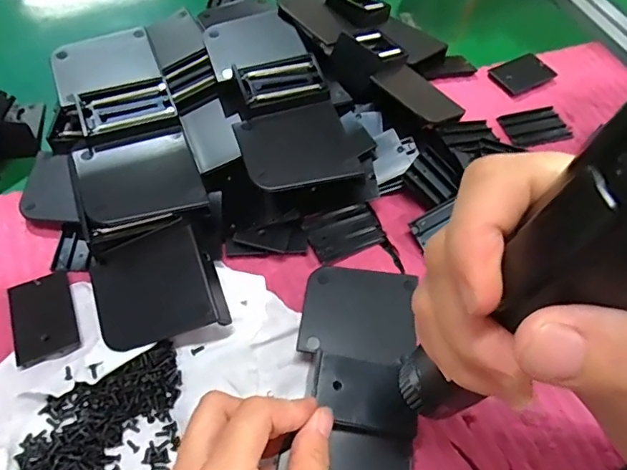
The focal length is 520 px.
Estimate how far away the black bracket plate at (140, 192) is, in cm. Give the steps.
Opposite edges: (80, 203), (196, 166)
Actual size ≈ 7.6 cm
Apparent size = √((196 - 80)² + (203 - 166)²) = 122 px
Distance from the camera = focal length × actual size / apparent size = 520 × 7.6 / 122 = 32.4 cm
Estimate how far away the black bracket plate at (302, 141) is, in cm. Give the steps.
Opposite edges: (243, 161), (367, 132)
Actual size ≈ 8.3 cm
Apparent size = √((367 - 243)² + (161 - 132)²) = 127 px
Distance from the camera = focal length × actual size / apparent size = 520 × 8.3 / 127 = 34.0 cm
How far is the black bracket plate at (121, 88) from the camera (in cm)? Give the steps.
Opposite edges: (58, 98), (160, 72)
Actual size ≈ 7.3 cm
Apparent size = √((160 - 58)² + (98 - 72)²) = 105 px
Distance from the camera = focal length × actual size / apparent size = 520 × 7.3 / 105 = 36.2 cm
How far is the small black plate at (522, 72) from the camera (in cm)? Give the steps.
Opposite edges: (488, 71), (556, 74)
Actual size ≈ 6.3 cm
Apparent size = √((556 - 488)² + (74 - 71)²) = 68 px
Distance from the camera = focal length × actual size / apparent size = 520 × 6.3 / 68 = 48.2 cm
